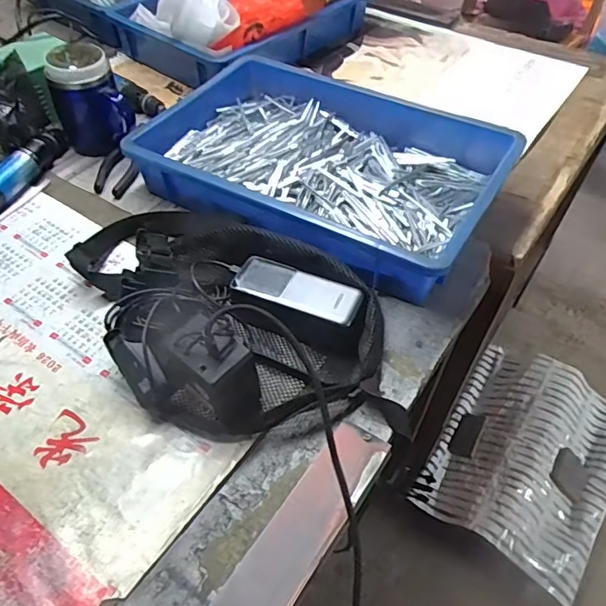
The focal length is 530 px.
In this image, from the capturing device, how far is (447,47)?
0.99 metres

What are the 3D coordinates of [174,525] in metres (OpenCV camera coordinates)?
(-0.103, 0.179, 0.416)

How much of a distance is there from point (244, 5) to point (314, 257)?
0.50 m

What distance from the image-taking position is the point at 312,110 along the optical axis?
0.77 m

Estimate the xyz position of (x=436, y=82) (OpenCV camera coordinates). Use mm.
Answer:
(228, -376, 920)

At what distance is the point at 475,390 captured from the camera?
1150 mm

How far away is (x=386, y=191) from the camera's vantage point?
0.66 m

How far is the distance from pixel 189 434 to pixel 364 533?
2.178 ft

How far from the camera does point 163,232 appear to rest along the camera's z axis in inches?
22.16

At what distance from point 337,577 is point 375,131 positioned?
2.533 ft

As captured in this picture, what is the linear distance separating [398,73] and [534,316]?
73.8cm

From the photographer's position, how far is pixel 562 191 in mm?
735

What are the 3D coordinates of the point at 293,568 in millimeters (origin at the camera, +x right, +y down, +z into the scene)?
(-7, 202, 396)

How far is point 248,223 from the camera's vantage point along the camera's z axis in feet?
2.00

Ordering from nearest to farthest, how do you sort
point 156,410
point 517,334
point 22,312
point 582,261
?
point 156,410
point 22,312
point 517,334
point 582,261

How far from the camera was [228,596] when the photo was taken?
1.258ft

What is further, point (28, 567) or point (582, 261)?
point (582, 261)

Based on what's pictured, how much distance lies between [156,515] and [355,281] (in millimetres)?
283

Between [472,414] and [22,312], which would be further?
[472,414]

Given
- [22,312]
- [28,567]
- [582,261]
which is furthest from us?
[582,261]

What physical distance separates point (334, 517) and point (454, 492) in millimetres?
648

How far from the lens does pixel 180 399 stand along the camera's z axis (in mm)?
492
